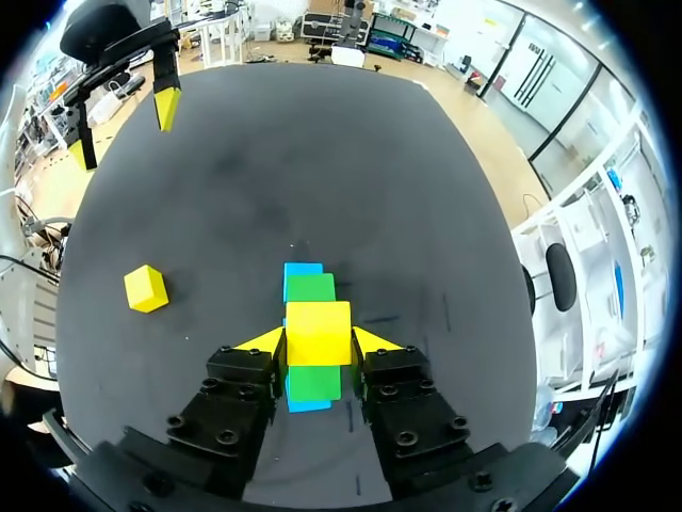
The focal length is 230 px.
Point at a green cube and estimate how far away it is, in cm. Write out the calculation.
Pixel: (311, 287)
Opposite edges: (287, 287), (334, 287)
Span in the image = 334 - 287 = 47 px
True span ≈ 2.9 cm
Depth = focal length · true span / span in the image = 230 · 2.9 / 47 = 14.2 cm
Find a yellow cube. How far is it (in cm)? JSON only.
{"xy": [145, 290], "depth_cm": 14.0}
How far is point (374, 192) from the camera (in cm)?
24.8
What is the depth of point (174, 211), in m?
0.202
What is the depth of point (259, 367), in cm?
7.1
